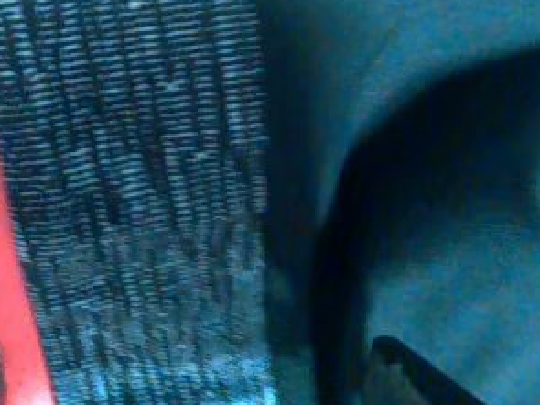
[request] Find the distance between the surface at [220, 160] and the camera. [cm] Return JSON.
[reply] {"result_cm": 9.2}
[request] How far does the camera sit from the surface at [420, 171], in cm? Return JSON.
[reply] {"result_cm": 11.3}
[request] Which has the lower depth value, the surface at [174, 10] or the surface at [332, 358]? Return JSON.
[reply] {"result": "surface at [174, 10]"}
[request] please estimate depth for the surface at [405, 96]
[cm] Return JSON.
[reply] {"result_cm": 10.4}
[request] Depth of the surface at [185, 261] from the viewer, in cm? Return JSON.
[reply] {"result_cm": 9.4}
[request] Length of the straight line joining the surface at [420, 171] and the surface at [332, 358], in cm? Return JSON.
[reply] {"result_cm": 3.7}
[request] how about the surface at [13, 229], is it farther than 5 centimetres from the camera
Return JSON.
[reply] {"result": true}
[request] Judging from the image, how far is the surface at [13, 229] from the surface at [185, 261], in cm? Return JSON.
[reply] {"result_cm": 2.7}
